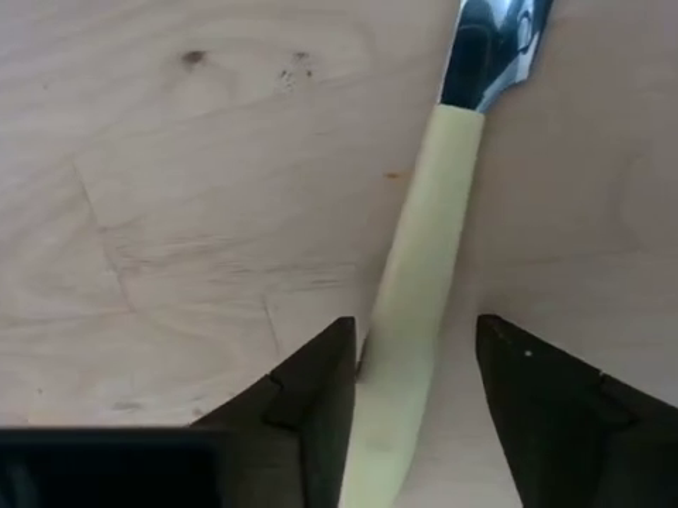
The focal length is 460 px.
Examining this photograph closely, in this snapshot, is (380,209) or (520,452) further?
(380,209)

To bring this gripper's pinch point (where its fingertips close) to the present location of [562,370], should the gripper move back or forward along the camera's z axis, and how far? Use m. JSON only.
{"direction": "back", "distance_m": 0.038}

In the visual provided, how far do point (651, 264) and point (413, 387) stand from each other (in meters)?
0.056

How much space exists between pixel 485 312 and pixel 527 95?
0.046 meters

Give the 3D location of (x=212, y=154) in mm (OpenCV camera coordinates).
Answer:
(-29, -23, 108)

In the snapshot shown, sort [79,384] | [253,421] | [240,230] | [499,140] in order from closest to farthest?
[253,421], [499,140], [240,230], [79,384]

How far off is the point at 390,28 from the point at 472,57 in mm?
17

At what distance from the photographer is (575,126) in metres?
0.081

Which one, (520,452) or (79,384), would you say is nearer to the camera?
(520,452)

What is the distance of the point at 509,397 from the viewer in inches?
3.25

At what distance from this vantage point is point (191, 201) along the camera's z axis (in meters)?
0.114

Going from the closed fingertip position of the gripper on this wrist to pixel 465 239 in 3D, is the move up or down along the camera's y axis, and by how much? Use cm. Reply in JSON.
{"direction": "up", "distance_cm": 2.3}

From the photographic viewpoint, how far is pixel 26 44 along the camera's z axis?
0.371 ft

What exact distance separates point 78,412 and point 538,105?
0.168m

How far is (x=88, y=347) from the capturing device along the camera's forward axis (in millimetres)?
146

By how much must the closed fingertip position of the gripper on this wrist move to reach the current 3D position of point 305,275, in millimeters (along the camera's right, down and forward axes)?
(-26, -14, 3)

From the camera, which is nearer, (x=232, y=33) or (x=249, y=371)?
(x=232, y=33)

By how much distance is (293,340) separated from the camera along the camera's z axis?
0.120 metres

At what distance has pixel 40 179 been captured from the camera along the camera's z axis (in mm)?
127

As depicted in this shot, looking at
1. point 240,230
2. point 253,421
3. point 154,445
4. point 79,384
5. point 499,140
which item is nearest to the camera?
point 154,445

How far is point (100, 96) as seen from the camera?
11.2 cm

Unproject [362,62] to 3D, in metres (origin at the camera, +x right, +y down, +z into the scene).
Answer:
(0.005, -0.038, 0.090)

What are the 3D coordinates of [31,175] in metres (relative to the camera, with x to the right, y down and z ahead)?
(-0.082, -0.021, 0.127)

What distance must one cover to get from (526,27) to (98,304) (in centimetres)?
13.0

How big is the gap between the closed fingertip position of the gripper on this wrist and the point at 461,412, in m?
0.023

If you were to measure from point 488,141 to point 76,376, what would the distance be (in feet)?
0.474

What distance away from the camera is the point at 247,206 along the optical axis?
0.360 ft
